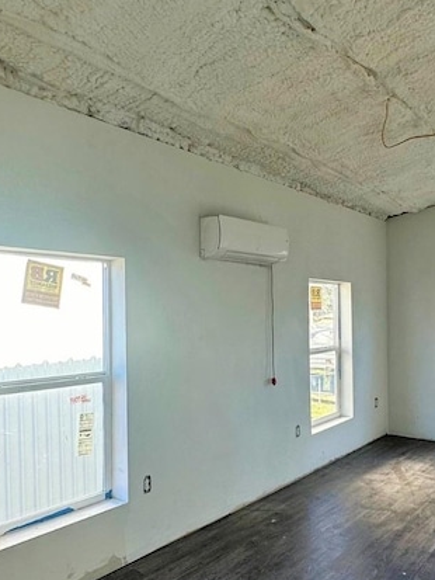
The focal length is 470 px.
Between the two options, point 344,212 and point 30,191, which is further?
point 344,212

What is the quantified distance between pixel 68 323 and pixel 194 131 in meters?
1.44

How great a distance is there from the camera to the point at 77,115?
2.71m

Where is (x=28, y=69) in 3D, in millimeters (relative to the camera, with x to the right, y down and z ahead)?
(-872, -1024, 2366)

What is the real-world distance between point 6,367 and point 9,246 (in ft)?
2.03

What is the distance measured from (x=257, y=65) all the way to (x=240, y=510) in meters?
3.04

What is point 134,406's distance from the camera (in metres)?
2.91

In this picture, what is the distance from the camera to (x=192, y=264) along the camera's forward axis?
10.8 ft

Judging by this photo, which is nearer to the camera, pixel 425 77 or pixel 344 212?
pixel 425 77

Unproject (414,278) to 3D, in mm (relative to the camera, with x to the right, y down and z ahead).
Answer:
(2382, -120, 5522)

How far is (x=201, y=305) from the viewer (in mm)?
3350

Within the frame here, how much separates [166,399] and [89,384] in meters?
0.51

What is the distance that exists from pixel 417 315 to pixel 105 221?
13.5 ft

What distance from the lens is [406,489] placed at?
3906 mm

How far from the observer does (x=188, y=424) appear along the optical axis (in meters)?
3.21

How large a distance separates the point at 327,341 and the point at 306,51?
317cm

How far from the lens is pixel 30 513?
2.54 m

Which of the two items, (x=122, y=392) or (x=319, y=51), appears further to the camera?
(x=122, y=392)

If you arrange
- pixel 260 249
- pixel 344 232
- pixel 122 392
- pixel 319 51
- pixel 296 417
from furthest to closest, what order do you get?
pixel 344 232 → pixel 296 417 → pixel 260 249 → pixel 122 392 → pixel 319 51

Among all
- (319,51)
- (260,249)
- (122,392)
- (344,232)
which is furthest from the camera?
(344,232)

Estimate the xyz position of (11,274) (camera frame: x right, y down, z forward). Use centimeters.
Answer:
(-106, -7, 256)

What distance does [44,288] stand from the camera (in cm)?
267

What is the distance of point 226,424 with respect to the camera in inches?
138
